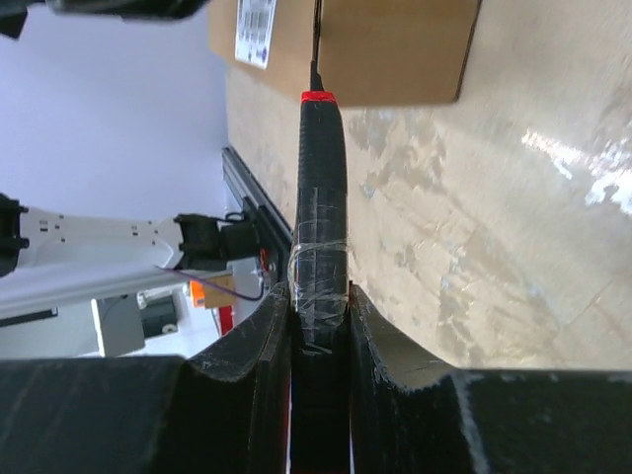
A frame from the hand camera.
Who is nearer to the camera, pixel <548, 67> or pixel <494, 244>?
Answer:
pixel <548, 67>
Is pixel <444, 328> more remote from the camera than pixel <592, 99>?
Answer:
yes
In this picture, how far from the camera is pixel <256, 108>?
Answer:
around 59.9 centimeters
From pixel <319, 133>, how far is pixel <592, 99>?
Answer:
around 12.1 centimeters
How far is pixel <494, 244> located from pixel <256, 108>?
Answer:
around 47.7 centimeters
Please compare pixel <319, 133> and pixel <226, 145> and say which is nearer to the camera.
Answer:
pixel <319, 133>
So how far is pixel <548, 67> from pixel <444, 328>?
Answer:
around 17.4 centimeters
